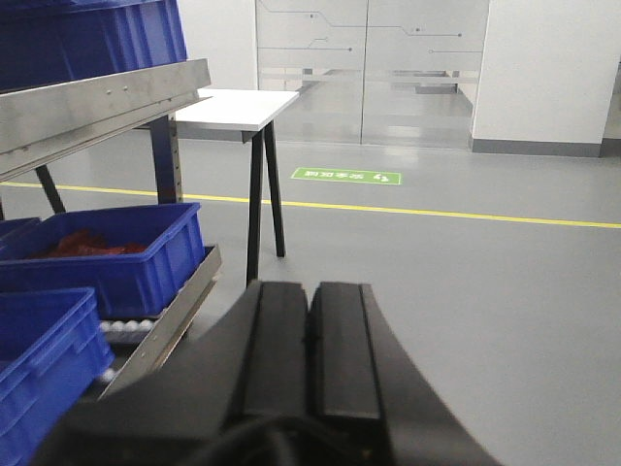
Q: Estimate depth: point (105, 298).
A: Estimated at 1125 mm.
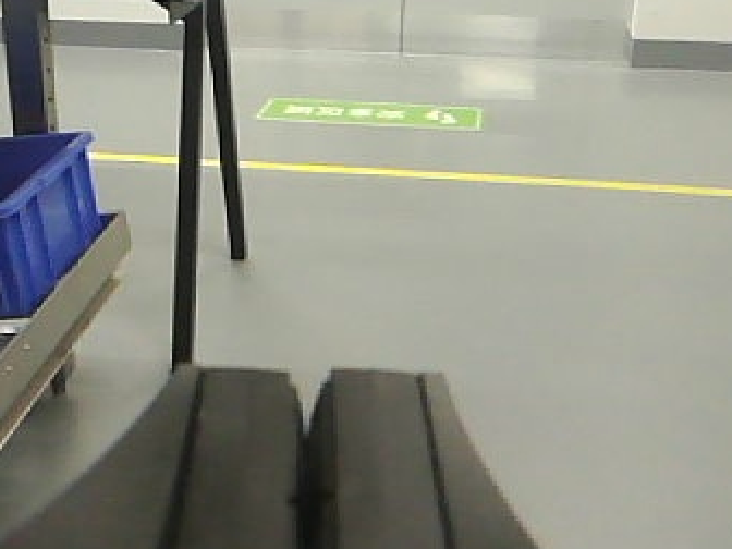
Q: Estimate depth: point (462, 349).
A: Estimated at 2078 mm.
